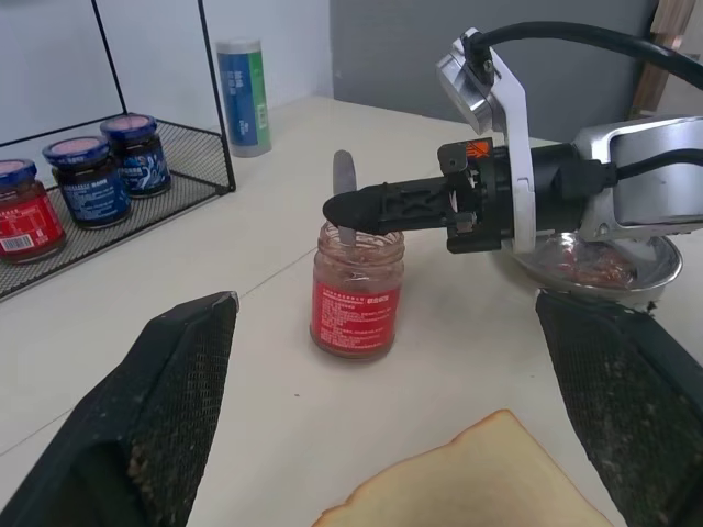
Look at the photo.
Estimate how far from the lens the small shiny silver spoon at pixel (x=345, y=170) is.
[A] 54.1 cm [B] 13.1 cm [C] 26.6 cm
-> [C]
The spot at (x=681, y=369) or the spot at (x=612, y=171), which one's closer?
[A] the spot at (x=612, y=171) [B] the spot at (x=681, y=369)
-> [B]
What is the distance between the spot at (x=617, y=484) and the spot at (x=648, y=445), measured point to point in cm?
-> 1.3 cm
